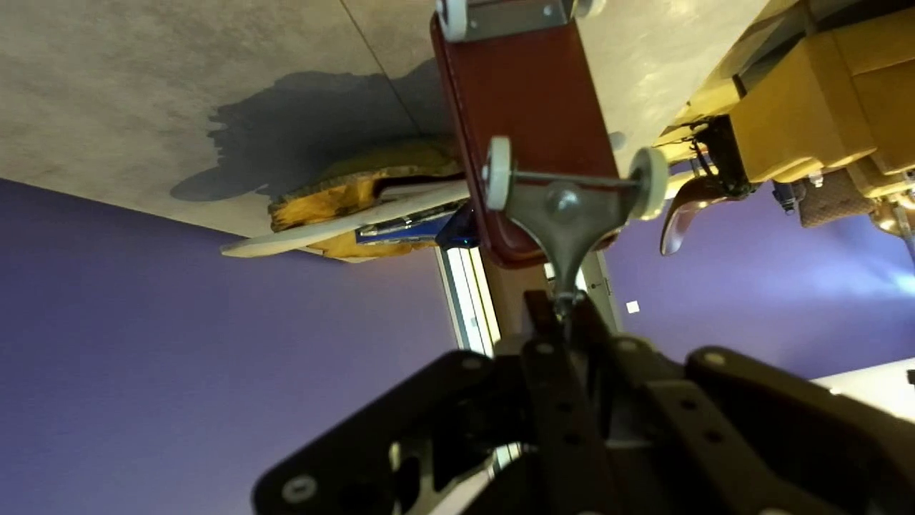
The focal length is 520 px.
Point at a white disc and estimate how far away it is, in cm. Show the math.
Pixel: (646, 209)
Opposite edges: (649, 147), (649, 219)
Size in the image = 219 - 147 = 72 px
True size: about 2.0 cm
Depth = focal length * true size / size in the image = 520 * 2.0 / 72 = 14.4 cm
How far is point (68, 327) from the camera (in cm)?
33.8
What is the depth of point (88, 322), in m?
0.352
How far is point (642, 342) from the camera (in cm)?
12.9
